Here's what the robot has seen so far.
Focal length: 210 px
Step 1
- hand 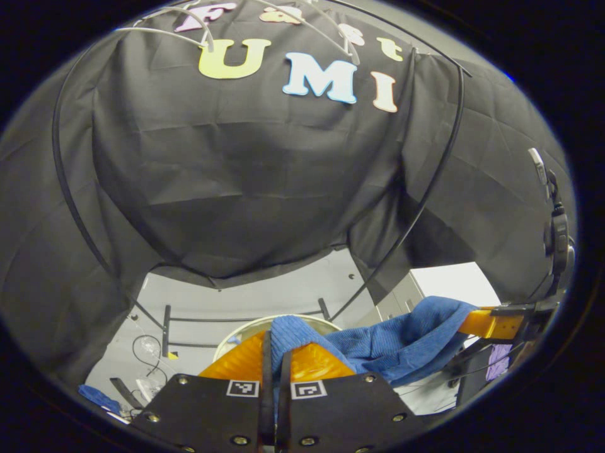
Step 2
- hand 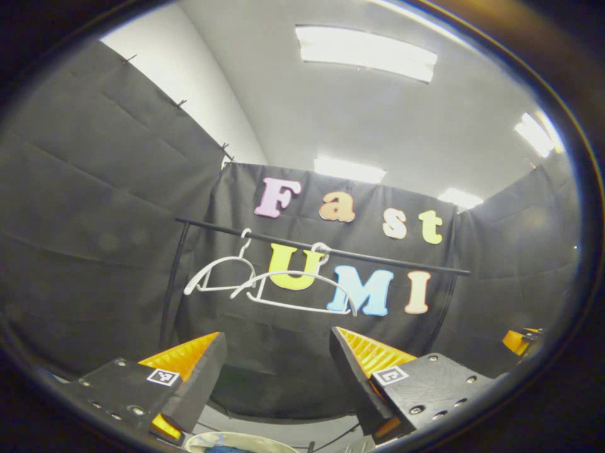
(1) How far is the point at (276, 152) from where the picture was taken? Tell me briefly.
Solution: Somewhere near 131.4 inches.
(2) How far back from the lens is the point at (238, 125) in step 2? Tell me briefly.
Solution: Maybe 87.0 inches.
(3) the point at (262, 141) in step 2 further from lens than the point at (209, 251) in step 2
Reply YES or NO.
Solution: YES
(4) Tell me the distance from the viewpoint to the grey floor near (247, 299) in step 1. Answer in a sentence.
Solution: It's about 39.7 inches away.
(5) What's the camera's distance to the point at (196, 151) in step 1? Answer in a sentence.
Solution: The depth is 27.2 inches.
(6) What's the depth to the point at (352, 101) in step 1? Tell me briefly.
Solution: Somewhere near 30.1 inches.
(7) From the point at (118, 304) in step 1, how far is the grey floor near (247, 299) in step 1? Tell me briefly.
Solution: roughly 28.8 inches
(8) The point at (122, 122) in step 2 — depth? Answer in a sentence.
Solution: It's roughly 22.7 inches from the lens.
